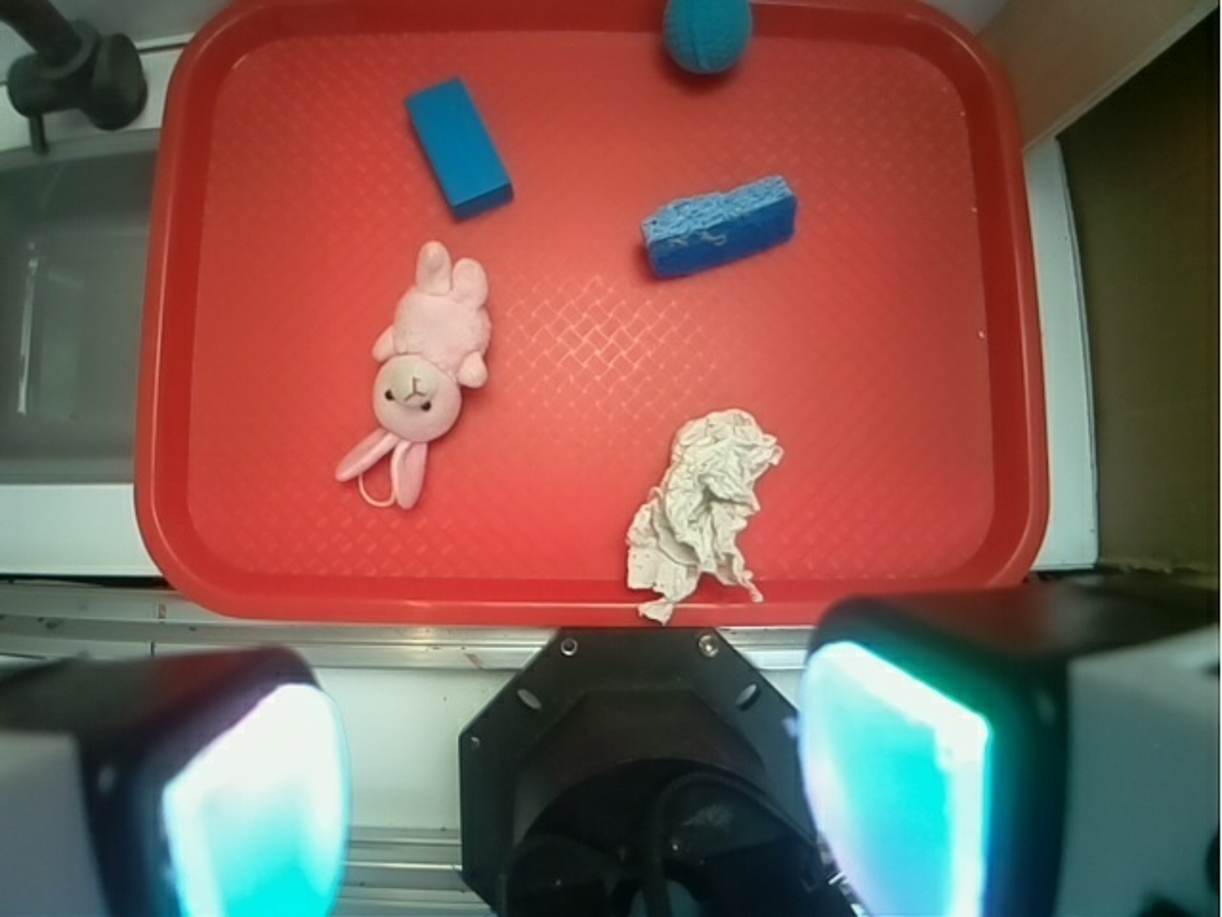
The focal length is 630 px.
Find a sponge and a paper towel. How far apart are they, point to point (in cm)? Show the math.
Sponge: at (720, 228), depth ≈ 27.4 cm
Paper towel: at (705, 505), depth ≈ 26.4 cm
Offset across the image ≈ 12.1 cm
Depth offset = 27.4 − 26.4 = 1.0 cm
Distance = √(offset across the image² + depth offset²) = √(12.1² + 1.0²) = 12.1 cm
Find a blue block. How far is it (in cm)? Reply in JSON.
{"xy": [461, 146], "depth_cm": 28.1}
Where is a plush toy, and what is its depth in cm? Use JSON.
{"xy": [424, 373], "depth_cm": 25.8}
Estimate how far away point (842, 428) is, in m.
0.290
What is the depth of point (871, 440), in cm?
29.0
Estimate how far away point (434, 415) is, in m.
0.263
